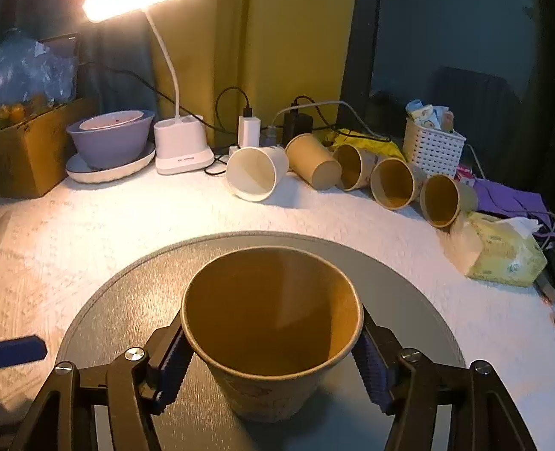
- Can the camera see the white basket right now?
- Yes.
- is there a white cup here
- Yes.
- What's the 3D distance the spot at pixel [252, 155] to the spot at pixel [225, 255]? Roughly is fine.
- 0.23 m.
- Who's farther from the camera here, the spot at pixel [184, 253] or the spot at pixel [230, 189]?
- The spot at pixel [230, 189].
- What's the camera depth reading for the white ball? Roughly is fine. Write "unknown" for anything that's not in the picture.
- unknown
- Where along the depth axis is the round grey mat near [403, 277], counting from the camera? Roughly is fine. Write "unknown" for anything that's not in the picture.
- 0.23 m.
